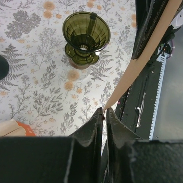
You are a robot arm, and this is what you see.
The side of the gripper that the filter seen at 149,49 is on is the right.
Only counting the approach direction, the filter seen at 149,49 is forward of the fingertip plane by 1 inch.
